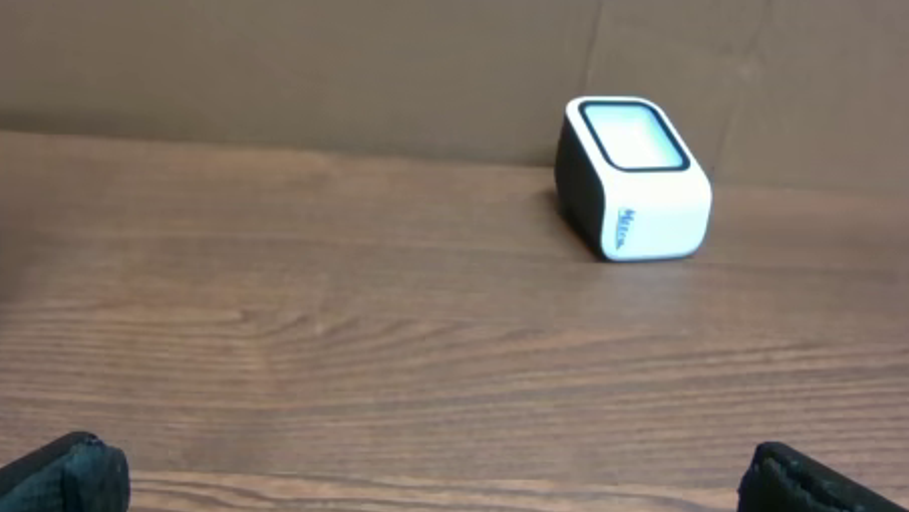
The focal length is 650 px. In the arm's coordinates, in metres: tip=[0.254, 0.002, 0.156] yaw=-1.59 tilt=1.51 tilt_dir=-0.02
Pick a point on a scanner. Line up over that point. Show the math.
Scanner: pixel (637, 177)
Going straight down, the gripper lands: below the image
Gap right in the image ≈ 0.162 m
Gap up in the image ≈ 0.366 m
Image right, in the arm's axes = (cos(yaw), sin(yaw)) = (cos(-1.59), sin(-1.59)) = (-0.019, -1.000)
Image up, in the arm's axes = (-sin(yaw), cos(yaw)) = (1.000, -0.019)
Move = gap right × image right + gap up × image up = 0.162 × (-0.019, -1.000) + 0.366 × (1.000, -0.019) = (0.363, -0.169) m
New position = tip + move = (0.254, 0.002) + (0.363, -0.169) = (0.617, -0.167) m
Length of the move = √(0.363² + (-0.169)²) = 0.400 m
Lined up before moving (within 0.02 m)? 0.400 ≥ 0.02, so no
